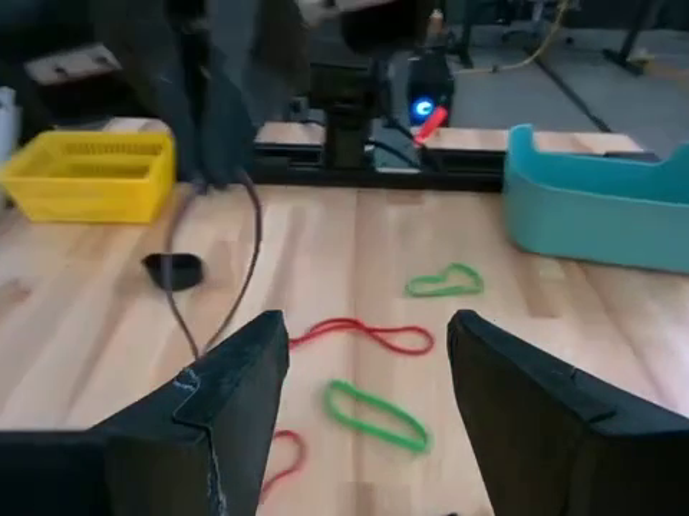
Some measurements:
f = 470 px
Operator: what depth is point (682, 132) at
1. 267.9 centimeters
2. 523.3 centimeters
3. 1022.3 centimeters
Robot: 1.
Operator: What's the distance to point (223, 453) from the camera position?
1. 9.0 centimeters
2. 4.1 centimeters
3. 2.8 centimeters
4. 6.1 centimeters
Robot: 4.
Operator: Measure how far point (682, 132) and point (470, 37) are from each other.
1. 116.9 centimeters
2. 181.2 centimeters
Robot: 2.
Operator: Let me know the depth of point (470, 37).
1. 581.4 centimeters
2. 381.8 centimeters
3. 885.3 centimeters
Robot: 2.
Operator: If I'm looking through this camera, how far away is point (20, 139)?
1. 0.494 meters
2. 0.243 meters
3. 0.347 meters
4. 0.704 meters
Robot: 1.
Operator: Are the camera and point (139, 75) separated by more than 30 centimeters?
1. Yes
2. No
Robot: 2.
